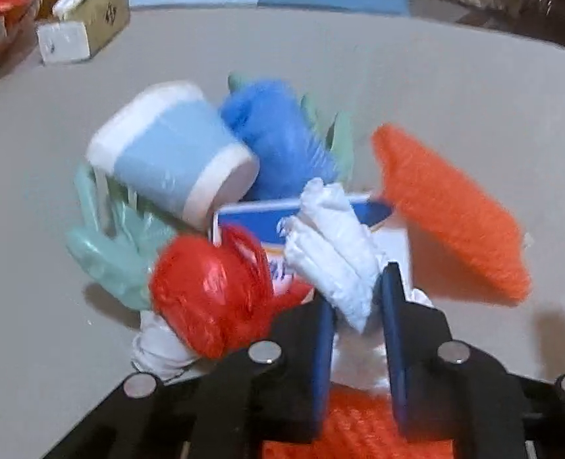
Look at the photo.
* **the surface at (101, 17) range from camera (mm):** 430
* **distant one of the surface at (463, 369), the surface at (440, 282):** surface at (440, 282)
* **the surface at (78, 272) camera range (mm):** 256
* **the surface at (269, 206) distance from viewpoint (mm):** 214
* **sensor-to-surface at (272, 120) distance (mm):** 233
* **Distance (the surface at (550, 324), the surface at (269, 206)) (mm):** 189
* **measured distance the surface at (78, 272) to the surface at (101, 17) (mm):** 352
